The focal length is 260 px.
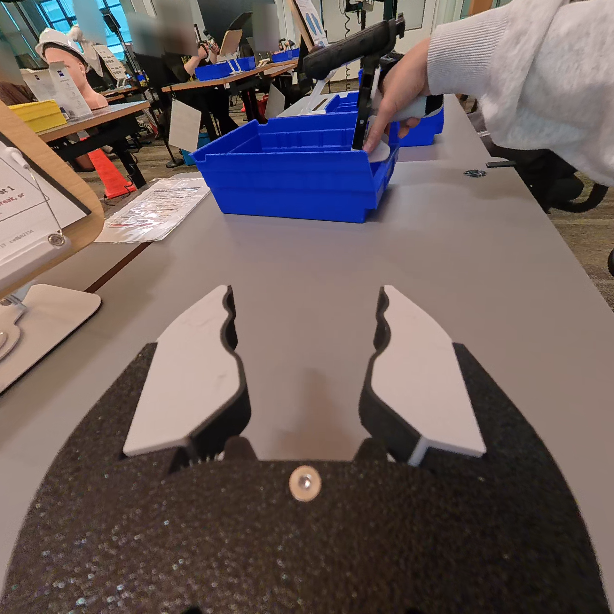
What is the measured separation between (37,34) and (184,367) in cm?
779.8

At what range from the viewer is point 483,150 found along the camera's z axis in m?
0.557

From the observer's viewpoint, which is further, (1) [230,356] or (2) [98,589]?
(1) [230,356]

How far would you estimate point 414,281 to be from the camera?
0.290 m

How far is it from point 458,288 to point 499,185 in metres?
0.273

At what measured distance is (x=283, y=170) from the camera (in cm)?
35.9

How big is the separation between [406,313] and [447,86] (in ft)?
1.226

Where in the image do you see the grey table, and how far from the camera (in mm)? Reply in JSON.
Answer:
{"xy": [332, 252], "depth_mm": 349}

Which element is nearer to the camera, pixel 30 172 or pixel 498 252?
pixel 30 172

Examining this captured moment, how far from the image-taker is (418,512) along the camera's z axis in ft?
0.148

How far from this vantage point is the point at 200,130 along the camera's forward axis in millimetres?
2885

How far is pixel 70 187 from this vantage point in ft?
0.857

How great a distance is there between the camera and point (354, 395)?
20.9 cm

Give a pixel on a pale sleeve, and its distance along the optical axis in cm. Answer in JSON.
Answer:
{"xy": [531, 76], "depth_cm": 26.1}

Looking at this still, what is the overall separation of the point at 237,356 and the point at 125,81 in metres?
6.169

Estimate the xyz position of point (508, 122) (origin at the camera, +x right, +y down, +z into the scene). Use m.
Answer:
(0.226, -0.207, 0.289)

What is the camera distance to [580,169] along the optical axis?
299 mm

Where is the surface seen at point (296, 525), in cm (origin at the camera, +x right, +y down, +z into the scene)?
(-0.2, 3.7, 4.4)

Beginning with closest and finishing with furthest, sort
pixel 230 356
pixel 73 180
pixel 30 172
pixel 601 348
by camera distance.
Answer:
1. pixel 230 356
2. pixel 601 348
3. pixel 30 172
4. pixel 73 180
